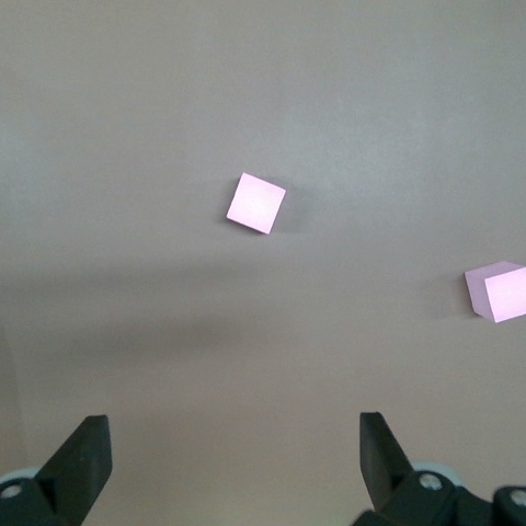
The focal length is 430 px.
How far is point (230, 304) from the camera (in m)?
0.62
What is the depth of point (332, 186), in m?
0.60
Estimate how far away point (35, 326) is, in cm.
62.9
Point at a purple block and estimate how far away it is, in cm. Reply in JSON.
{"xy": [501, 293], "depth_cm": 55.6}
